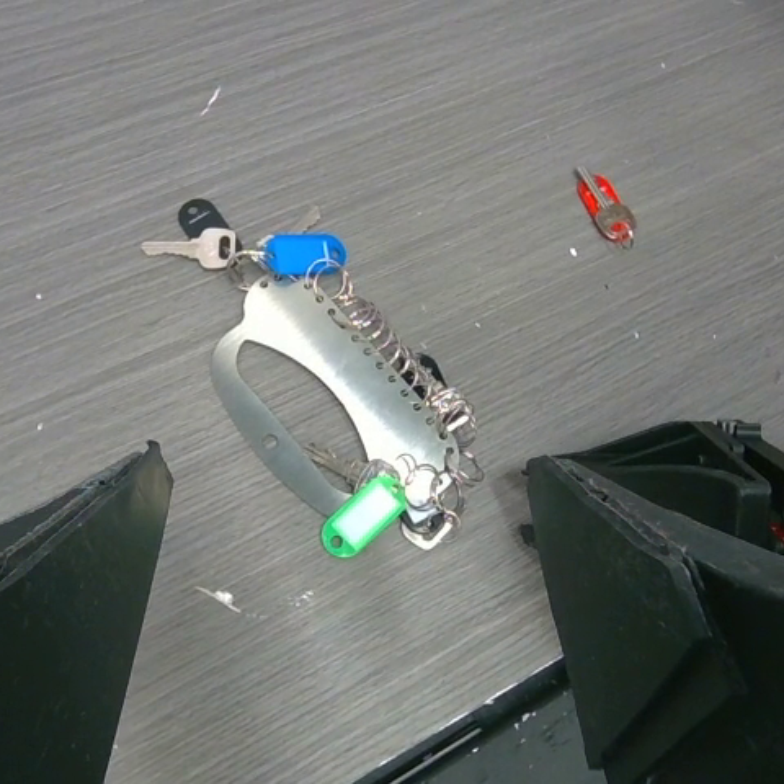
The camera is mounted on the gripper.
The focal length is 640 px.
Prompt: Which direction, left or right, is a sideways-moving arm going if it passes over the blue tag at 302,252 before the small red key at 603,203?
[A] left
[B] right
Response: [B]

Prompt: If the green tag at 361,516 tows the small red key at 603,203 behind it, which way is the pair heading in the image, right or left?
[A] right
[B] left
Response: [B]

